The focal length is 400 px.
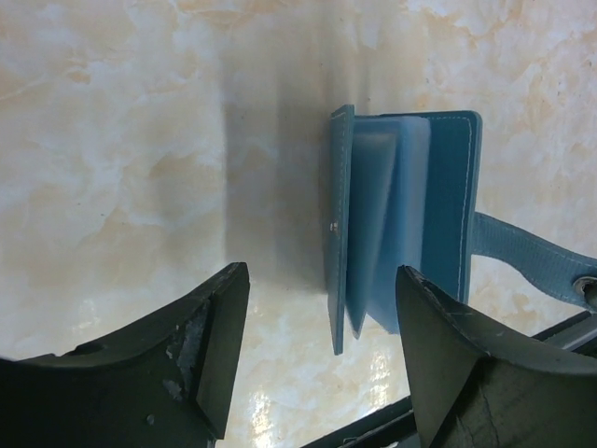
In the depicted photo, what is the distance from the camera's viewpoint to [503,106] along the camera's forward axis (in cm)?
28.6

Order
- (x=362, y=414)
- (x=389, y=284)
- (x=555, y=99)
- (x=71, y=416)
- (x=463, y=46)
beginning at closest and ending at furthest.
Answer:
(x=71, y=416)
(x=389, y=284)
(x=463, y=46)
(x=362, y=414)
(x=555, y=99)

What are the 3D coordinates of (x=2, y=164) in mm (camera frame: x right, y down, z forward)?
(-109, -22, 152)

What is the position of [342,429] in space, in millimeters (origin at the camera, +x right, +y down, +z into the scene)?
(30, 139, 270)

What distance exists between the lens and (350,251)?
0.184 meters

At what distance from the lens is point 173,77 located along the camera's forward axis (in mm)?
175

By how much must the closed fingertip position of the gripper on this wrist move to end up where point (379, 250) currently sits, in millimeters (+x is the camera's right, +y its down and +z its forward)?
(28, -7, 30)

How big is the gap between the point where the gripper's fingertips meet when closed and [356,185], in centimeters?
5.1

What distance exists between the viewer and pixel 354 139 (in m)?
0.177

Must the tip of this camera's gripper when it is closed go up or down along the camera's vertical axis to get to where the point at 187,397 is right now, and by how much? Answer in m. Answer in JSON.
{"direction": "down", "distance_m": 0.017}

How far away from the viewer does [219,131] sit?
0.189 meters

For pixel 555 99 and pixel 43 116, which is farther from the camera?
pixel 555 99

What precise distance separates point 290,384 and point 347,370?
4.2cm

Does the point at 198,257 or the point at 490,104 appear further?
the point at 490,104

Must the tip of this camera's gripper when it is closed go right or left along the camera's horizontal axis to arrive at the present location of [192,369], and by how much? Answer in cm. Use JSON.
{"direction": "left", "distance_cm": 3.1}

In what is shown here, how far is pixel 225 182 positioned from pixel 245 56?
5.9cm

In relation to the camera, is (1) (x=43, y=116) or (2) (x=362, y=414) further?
(2) (x=362, y=414)

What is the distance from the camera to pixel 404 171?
0.168 metres

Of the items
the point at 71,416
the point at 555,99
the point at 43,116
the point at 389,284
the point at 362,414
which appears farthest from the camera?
the point at 555,99

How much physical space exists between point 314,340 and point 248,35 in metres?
0.169

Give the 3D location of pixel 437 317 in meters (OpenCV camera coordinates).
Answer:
(0.032, 0.022, 0.093)

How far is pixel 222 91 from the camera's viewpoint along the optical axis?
18.6cm

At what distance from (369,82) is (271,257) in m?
0.112

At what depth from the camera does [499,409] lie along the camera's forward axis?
60 millimetres

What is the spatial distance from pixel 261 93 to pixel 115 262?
102 mm

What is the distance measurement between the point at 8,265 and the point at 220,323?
0.335ft

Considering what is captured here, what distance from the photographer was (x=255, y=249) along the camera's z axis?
0.210 meters
